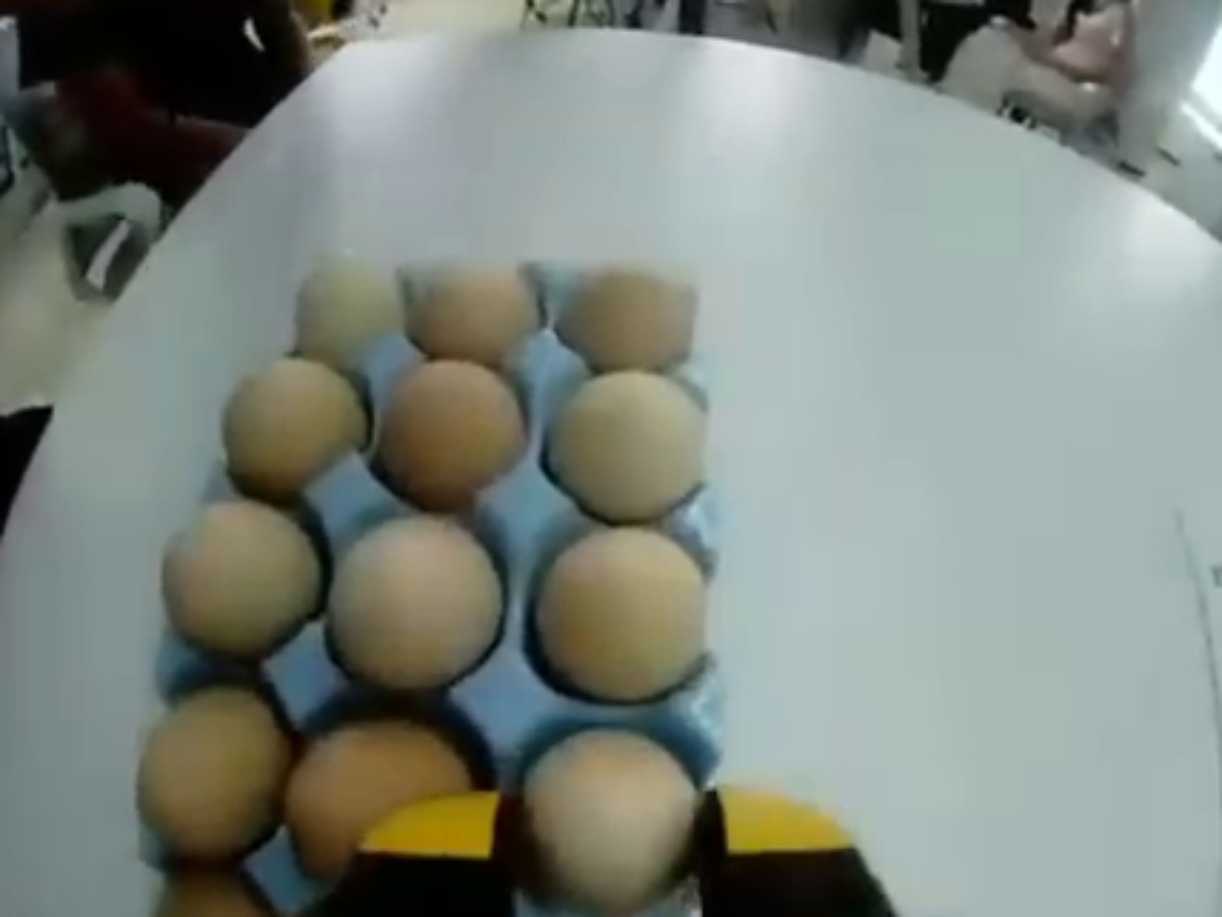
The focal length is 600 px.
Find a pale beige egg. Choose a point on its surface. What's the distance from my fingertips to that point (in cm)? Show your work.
Where the fingertips would meet: at (659, 759), depth ≈ 12.8 cm
Pale beige egg: at (452, 424), depth ≈ 13.9 cm
Ahead = object depth - fingertip depth = 13.9 - 12.8 = 1.1 cm
Right of the fingertips ≈ -4.9 cm
Down from the fingertips ≈ -7.7 cm
Distance = √(ahead² + right² + down²) = √(1.1² + (-4.9)² + (-7.7)²) = 9.2 cm
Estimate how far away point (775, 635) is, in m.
0.17
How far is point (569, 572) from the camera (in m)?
0.13
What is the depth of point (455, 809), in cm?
9.5
